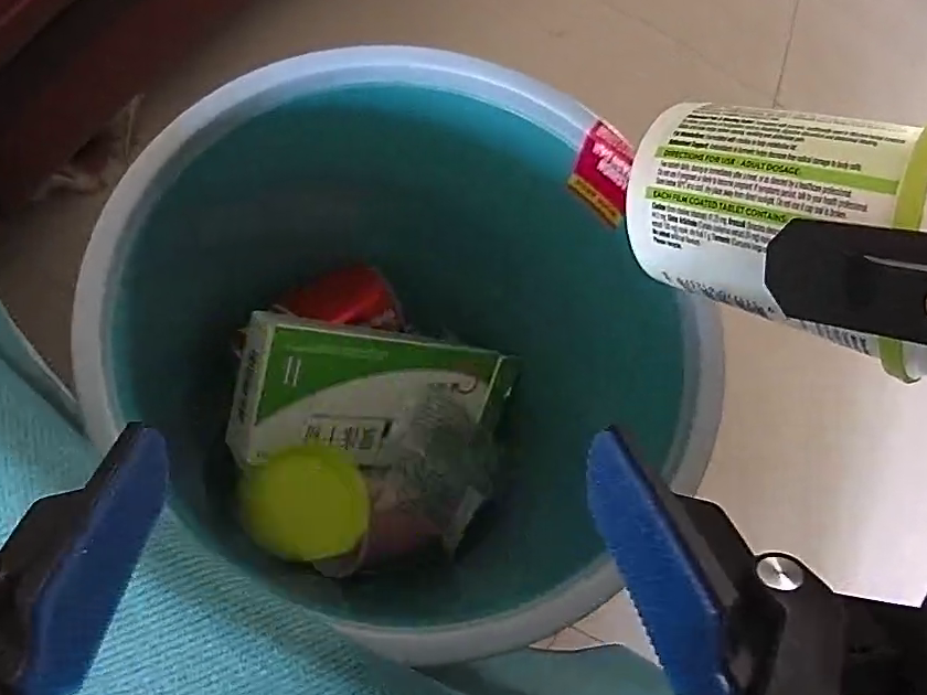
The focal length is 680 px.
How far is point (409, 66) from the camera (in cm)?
27.3
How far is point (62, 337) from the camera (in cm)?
63.1
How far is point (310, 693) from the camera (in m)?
0.128
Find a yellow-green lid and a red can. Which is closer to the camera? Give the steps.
Yellow-green lid: at (305, 500), depth ≈ 32.7 cm
Red can: at (347, 297), depth ≈ 37.5 cm
Depths: 32.7 < 37.5
Answer: yellow-green lid
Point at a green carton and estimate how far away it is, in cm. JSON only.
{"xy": [359, 383], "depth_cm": 33.7}
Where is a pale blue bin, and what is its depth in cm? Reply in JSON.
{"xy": [128, 252], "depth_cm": 23.5}
